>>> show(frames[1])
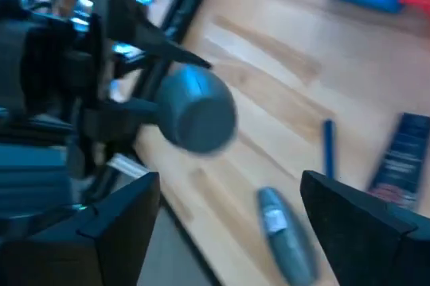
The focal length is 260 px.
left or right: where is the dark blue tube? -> right
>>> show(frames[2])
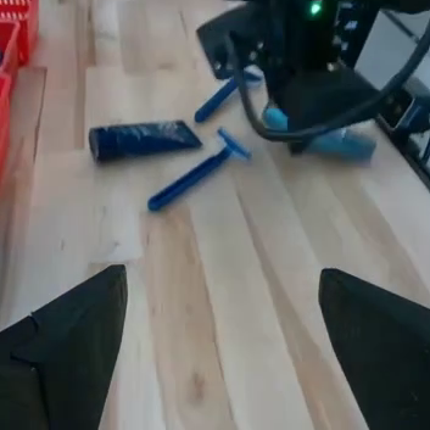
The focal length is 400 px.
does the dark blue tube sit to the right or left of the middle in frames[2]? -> left
